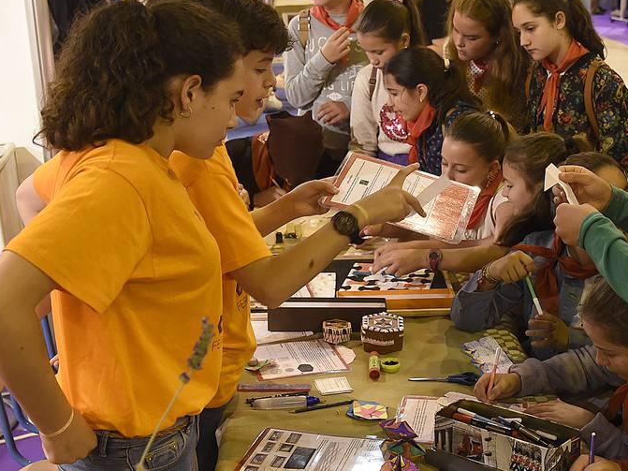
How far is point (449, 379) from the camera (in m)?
2.387
